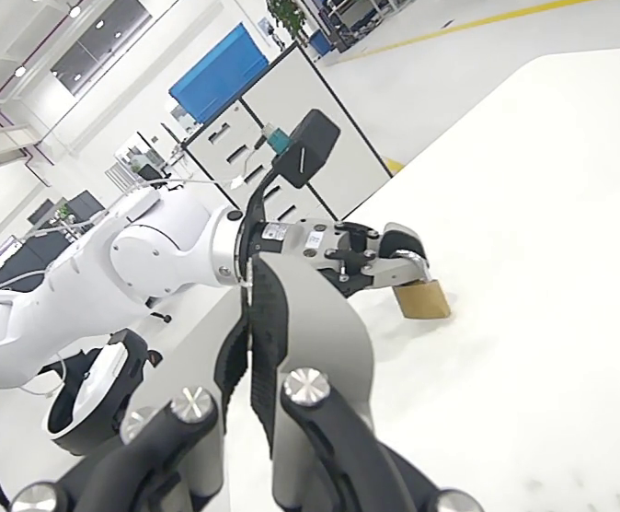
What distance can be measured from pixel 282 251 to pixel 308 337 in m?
0.28

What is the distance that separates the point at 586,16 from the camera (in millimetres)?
2570

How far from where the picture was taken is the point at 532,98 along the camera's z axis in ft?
1.89

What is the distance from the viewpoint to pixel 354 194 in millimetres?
2460

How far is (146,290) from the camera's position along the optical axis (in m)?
0.42

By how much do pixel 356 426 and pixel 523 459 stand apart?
22.6 centimetres

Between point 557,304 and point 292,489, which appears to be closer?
point 292,489

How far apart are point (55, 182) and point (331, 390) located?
6.47m

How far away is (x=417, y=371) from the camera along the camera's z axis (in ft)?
1.19

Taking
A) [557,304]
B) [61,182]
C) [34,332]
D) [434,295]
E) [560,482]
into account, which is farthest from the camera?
[61,182]

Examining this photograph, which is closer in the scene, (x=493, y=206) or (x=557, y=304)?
(x=557, y=304)

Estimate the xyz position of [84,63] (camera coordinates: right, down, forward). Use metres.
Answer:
(-2.976, -2.639, 5.603)

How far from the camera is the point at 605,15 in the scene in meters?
2.42

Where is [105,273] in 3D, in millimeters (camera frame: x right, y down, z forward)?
(-198, 15, 410)

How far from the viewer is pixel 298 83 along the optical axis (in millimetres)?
2223

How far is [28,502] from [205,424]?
0.03 meters

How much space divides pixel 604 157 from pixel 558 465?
11.11 inches

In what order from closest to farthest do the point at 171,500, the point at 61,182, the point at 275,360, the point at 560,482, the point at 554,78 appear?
1. the point at 171,500
2. the point at 275,360
3. the point at 560,482
4. the point at 554,78
5. the point at 61,182

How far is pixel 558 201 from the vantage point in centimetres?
41.2

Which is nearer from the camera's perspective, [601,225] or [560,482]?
[560,482]

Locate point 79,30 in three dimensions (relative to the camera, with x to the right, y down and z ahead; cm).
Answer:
(-300.3, -304.1, 552.7)

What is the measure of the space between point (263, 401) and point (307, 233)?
295 mm

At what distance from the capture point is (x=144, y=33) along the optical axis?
5.70 metres
